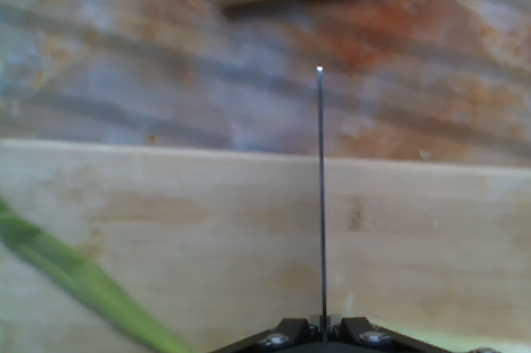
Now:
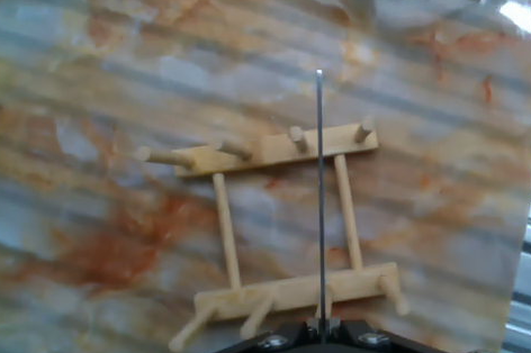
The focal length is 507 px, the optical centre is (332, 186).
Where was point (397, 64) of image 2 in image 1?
out of view
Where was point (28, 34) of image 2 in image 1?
out of view
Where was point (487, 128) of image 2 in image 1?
out of view
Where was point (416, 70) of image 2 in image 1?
out of view
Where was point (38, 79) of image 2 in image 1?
out of view
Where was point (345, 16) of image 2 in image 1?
out of view
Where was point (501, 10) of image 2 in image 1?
out of view
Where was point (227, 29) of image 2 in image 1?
out of view
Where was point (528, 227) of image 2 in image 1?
out of view
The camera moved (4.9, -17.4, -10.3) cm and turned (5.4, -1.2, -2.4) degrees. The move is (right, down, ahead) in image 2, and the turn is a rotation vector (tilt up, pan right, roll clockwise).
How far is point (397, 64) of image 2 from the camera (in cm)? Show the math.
In image 1: out of view, so can't triangulate
Depth by eye ≈ 39.3 cm
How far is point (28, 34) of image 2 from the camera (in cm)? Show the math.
In image 1: out of view, so can't triangulate
Depth by eye ≈ 39.3 cm
